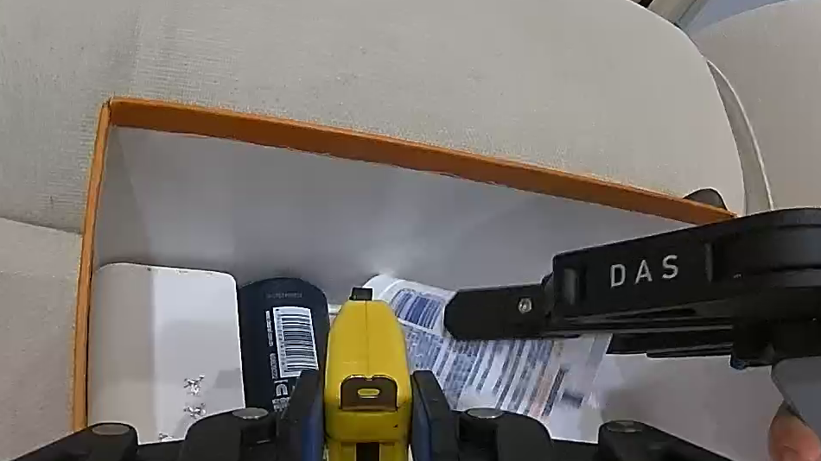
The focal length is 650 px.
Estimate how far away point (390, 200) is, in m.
0.266
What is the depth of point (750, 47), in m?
0.576
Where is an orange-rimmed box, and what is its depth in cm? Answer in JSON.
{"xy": [372, 148], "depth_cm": 23.8}
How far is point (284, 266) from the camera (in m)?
0.293
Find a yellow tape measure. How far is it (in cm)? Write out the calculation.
Pixel: (365, 389)
Opposite edges: (324, 397), (410, 397)
Span in pixels = 410 - 324 = 86 px
Physical span ≈ 1.8 cm
Depth = focal length · physical span / span in pixels = 650 · 1.8 / 86 = 13.6 cm
